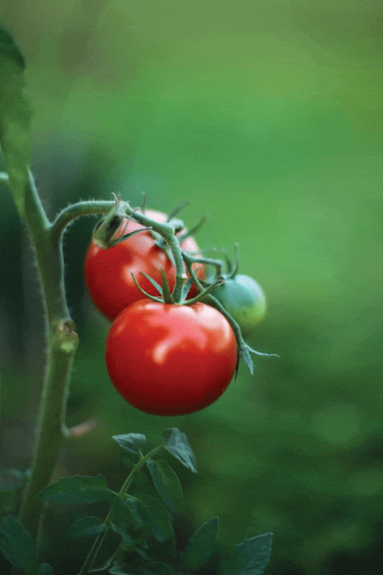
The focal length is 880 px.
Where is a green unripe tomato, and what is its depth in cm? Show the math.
Pixel: (242, 301)
Edge pixels: (229, 279), (256, 324)
Span in the image = sqrt((256 - 229)^2 + (324 - 279)^2) = 52 px
Real span ≈ 2.8 cm
Distance from the camera = focal length * real span / span in the image = 880 * 2.8 / 52 = 47.4 cm
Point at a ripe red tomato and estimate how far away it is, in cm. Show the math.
Pixel: (170, 356)
Edge pixels: (105, 354), (236, 358)
Span in the image = sqrt((236 - 105)^2 + (358 - 354)^2) = 131 px
Real span ≈ 6.4 cm
Distance from the camera = focal length * real span / span in the image = 880 * 6.4 / 131 = 43.0 cm
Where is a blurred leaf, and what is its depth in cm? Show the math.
Pixel: (78, 490)
Edge pixels: (40, 491), (116, 493)
Span in the image = sqrt((116 - 40)^2 + (493 - 491)^2) = 76 px
Real span ≈ 3.9 cm
Distance from the camera = focal length * real span / span in the image = 880 * 3.9 / 76 = 45.2 cm
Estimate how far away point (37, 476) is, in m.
0.502
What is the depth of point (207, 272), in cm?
50.1
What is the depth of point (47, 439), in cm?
49.6
